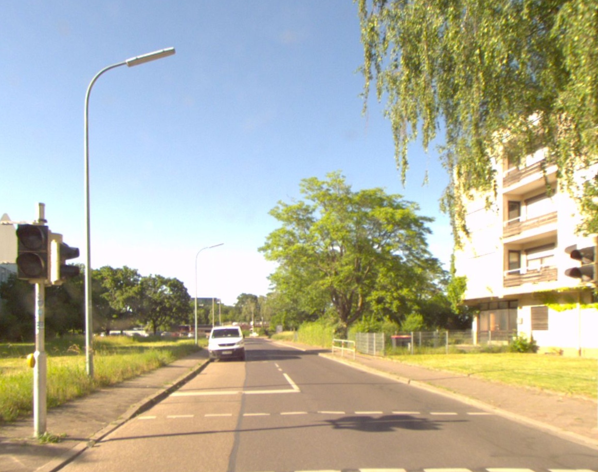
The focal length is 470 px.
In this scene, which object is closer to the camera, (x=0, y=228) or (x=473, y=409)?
(x=0, y=228)

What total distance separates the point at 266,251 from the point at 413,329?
15516 millimetres

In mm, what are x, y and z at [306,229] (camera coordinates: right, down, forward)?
(514, -387, 44404)

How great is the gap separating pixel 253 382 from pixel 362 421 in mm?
6730

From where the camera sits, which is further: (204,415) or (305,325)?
(305,325)

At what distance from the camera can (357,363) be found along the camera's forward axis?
22.1 metres

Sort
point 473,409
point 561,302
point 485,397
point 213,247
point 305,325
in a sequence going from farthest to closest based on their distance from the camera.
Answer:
point 305,325, point 213,247, point 561,302, point 485,397, point 473,409

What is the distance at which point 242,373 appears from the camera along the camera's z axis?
1736cm

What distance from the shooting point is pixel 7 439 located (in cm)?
628

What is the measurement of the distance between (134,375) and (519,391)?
11474 mm

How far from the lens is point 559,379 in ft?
43.5

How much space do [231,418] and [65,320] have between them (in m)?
59.1

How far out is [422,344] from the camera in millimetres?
29866

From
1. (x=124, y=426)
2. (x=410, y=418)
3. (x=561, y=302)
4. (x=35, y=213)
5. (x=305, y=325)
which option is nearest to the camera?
(x=35, y=213)

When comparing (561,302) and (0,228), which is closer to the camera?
(0,228)

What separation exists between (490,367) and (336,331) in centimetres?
2035

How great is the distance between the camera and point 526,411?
934cm

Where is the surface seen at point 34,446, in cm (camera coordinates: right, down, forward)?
(-367, 285, 575)

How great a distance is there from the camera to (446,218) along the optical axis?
13.1 meters

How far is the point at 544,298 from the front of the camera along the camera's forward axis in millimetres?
25861

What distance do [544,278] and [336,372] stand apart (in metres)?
12.4

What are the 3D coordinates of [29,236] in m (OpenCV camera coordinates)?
(-3.63, -0.01, 6.14)

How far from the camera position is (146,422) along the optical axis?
8.16 metres
